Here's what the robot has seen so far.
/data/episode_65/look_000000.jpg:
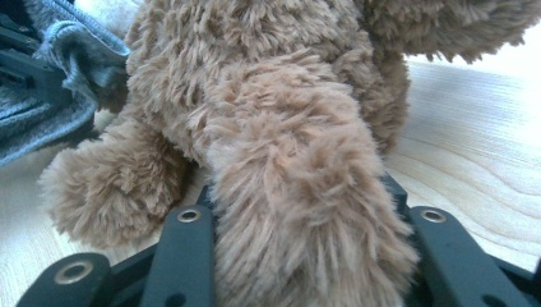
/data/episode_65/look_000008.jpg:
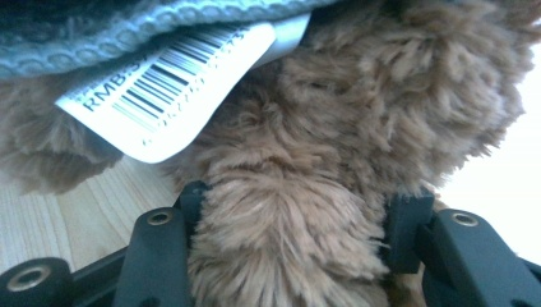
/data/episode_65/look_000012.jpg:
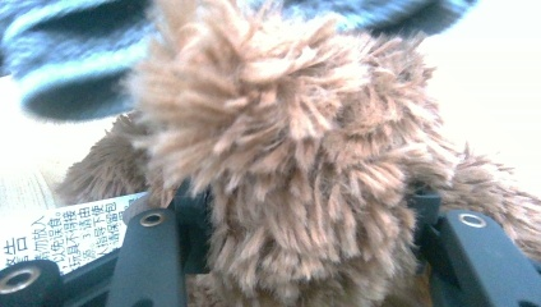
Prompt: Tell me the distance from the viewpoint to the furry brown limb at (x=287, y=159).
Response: 6.7 centimeters

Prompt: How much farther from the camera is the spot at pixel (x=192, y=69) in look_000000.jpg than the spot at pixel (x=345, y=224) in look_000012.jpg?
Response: 2.5 centimeters

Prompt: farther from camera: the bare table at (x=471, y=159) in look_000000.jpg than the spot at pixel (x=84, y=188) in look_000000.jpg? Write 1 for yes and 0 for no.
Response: 1

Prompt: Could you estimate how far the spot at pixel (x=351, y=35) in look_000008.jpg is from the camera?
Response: 6.4 centimeters

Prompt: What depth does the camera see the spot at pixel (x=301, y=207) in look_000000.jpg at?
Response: 6.0 centimeters

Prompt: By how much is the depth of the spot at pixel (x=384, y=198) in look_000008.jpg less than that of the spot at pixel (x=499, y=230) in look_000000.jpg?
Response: 3.9 centimeters

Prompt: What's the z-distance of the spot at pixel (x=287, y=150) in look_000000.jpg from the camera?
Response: 6.7 centimeters

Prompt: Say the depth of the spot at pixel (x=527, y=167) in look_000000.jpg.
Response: 12.7 centimeters

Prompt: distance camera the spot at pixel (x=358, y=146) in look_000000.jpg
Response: 6.4 centimeters

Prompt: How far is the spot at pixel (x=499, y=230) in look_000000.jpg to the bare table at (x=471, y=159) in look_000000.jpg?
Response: 4.0 centimeters

